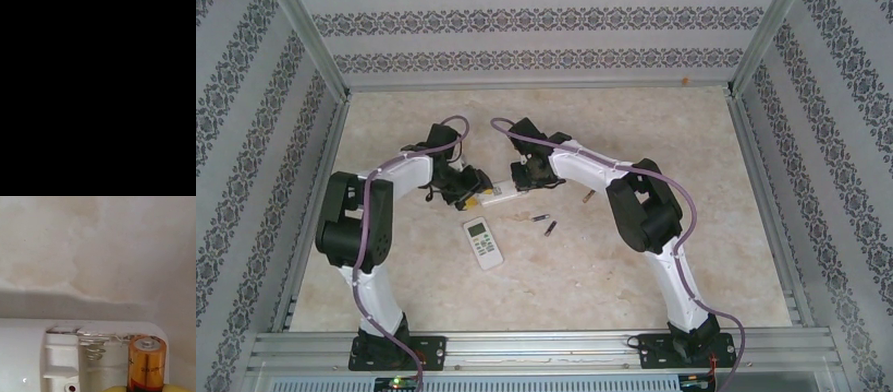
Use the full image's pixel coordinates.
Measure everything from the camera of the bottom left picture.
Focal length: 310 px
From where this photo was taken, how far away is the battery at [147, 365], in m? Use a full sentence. The estimated depth of the battery at [147, 365] from the camera is 0.082 m.
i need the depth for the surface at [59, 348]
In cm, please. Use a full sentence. The surface at [59, 348] is at a depth of 9.5 cm.
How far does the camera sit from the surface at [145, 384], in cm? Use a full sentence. The surface at [145, 384] sits 8.3 cm from the camera.
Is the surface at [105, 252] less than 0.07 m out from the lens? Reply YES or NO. NO
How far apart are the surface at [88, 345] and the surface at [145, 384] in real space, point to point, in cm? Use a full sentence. The distance from the surface at [88, 345] to the surface at [145, 384] is 2.5 cm.
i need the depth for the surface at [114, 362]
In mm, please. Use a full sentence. The range from the camera to the surface at [114, 362] is 101 mm.
